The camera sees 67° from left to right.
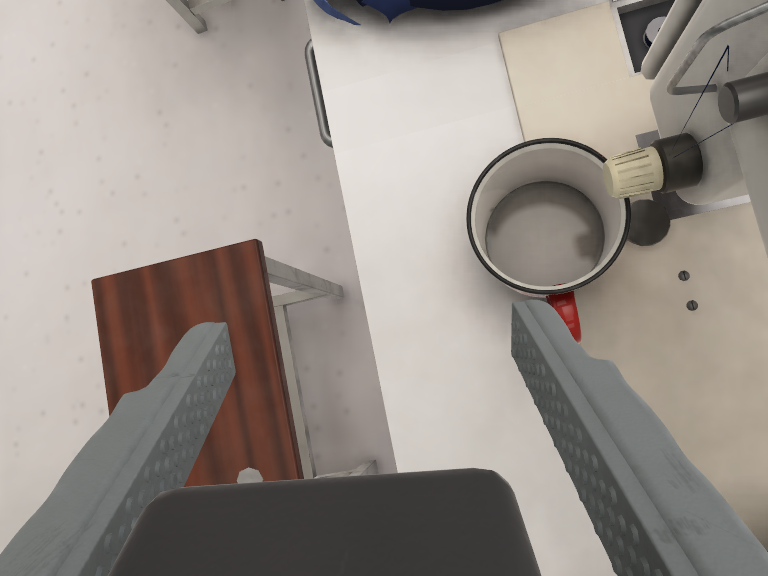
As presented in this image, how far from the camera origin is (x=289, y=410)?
74.1cm

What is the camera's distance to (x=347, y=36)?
0.442 m

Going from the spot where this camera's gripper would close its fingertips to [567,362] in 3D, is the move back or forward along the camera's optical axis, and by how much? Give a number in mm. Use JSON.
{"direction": "back", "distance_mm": 40}

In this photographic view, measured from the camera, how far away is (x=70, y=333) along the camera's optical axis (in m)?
1.319

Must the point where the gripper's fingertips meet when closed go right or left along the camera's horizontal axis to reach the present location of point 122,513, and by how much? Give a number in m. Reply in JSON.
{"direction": "left", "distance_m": 0.040}

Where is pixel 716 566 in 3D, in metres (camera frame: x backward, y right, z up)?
(-0.075, 0.043, -0.036)

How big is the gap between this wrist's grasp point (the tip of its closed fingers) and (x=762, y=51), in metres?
0.166

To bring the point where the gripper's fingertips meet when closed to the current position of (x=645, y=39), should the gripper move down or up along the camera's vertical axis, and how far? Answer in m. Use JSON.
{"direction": "up", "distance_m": 0.190}

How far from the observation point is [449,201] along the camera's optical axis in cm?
41.5

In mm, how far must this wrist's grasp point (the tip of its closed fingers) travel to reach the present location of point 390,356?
247

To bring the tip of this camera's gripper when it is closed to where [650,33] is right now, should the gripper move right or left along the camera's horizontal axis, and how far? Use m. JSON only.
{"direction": "right", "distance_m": 0.189}

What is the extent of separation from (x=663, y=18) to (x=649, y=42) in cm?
1.7

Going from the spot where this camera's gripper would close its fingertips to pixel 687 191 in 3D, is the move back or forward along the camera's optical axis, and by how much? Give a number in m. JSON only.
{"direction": "forward", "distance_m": 0.126}

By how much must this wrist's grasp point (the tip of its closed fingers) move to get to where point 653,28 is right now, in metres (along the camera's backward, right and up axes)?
(-0.234, 0.191, 0.195)

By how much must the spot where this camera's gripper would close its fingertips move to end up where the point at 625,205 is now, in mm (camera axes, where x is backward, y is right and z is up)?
(-144, 134, 59)

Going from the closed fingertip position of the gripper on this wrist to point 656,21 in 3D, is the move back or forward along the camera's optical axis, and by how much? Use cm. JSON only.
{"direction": "forward", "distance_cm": 23.4}

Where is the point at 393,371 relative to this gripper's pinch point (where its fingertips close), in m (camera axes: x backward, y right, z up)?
(-0.243, 0.011, -0.045)

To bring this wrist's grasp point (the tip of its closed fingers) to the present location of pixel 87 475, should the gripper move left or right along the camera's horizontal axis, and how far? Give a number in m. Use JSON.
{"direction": "left", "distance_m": 0.049}
